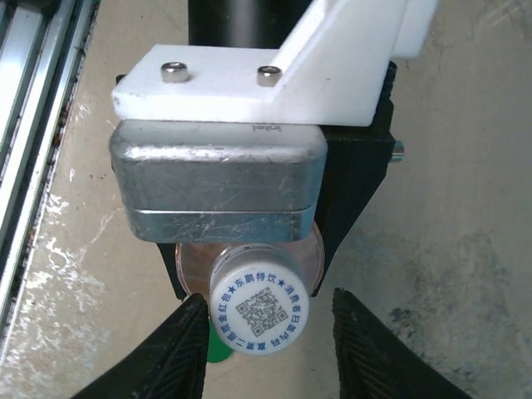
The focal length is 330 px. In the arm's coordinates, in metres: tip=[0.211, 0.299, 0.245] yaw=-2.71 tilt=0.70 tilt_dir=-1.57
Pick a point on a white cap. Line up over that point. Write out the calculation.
White cap: at (260, 303)
Where the gripper would land: (271, 308)
Gap right in the picture ~ -0.005 m
Gap up in the picture ~ 0.002 m
Picture right, in the arm's axes = (cos(yaw), sin(yaw)) = (cos(-2.71), sin(-2.71)) = (-0.908, -0.418)
Picture up, in the arm's axes = (-sin(yaw), cos(yaw)) = (0.418, -0.908)
Move = gap right * picture right + gap up * picture up = -0.005 * (-0.908, -0.418) + 0.002 * (0.418, -0.908) = (0.005, 0.000) m
Target = tip + move = (0.211, 0.299) + (0.005, 0.000) = (0.216, 0.299) m
Length of the move = sqrt(0.005**2 + 0.000**2) = 0.005 m
Lined up already (within 0.02 m)? 0.005 < 0.02, so yes
